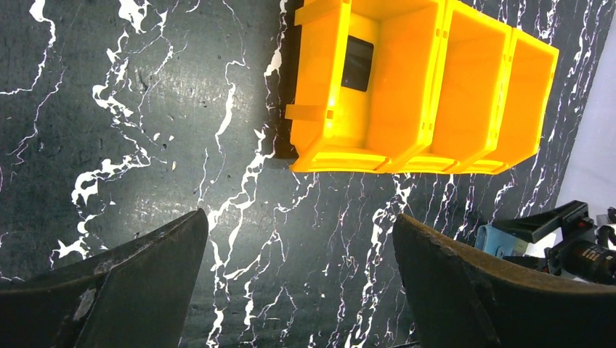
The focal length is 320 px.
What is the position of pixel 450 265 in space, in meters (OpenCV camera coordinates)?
(0.042, 0.025, 0.089)

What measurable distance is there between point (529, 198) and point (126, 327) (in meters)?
0.729

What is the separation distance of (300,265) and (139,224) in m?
0.179

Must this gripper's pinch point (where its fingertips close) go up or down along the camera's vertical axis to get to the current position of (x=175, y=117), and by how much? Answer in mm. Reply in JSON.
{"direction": "up", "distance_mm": 68}

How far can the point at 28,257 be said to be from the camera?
0.769 ft

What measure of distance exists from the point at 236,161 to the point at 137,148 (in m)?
0.085

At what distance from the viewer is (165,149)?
268mm

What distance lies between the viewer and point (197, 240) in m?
0.135

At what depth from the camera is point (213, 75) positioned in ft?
0.905

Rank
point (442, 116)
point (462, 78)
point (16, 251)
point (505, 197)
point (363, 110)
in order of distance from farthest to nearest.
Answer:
point (505, 197)
point (442, 116)
point (462, 78)
point (363, 110)
point (16, 251)

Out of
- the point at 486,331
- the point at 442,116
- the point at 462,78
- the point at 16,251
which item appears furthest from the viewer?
the point at 442,116

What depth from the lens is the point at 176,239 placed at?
112mm

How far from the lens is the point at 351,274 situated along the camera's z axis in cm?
40.9

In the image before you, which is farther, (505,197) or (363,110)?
(505,197)

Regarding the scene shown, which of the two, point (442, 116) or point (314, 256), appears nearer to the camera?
point (314, 256)

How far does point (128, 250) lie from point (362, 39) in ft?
1.071

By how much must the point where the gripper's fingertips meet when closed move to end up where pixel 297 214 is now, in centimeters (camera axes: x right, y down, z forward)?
(-0.3, 2.4, 19.9)

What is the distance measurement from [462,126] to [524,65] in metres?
0.136

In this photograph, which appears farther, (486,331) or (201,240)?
(201,240)

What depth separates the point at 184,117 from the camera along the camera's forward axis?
0.889 ft

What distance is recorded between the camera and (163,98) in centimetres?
26.0

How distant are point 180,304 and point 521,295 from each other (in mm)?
107

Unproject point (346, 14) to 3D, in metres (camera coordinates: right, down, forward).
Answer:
(0.034, -0.125, 0.239)

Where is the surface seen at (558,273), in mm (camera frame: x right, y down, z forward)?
(386, 146, 466)

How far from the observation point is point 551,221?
1.535 ft

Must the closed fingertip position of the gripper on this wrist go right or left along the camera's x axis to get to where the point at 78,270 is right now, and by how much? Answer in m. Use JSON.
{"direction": "left", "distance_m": 0.052}

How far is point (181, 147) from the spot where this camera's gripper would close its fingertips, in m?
0.168
